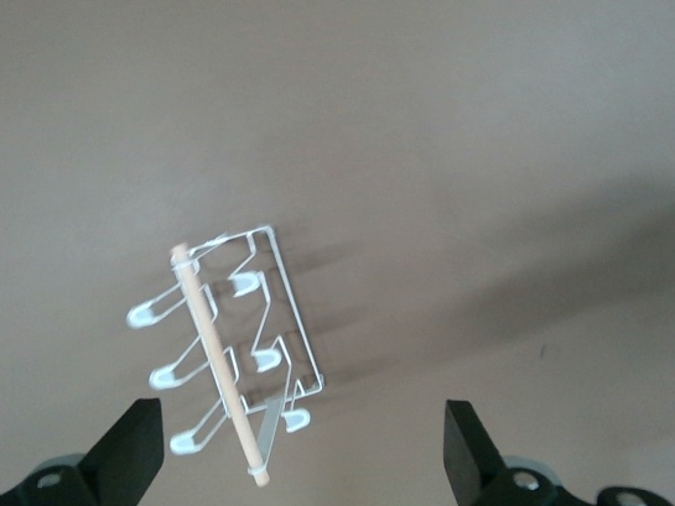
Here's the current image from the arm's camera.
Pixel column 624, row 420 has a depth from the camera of 26.1 in.
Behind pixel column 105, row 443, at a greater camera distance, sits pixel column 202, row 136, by 18.9 in.
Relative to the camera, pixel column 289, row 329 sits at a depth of 24.9 in.
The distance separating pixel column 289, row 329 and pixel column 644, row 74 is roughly 21.9 in.
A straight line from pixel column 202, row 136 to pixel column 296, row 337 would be 11.2 in long.
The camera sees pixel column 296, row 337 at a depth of 25.0 in.
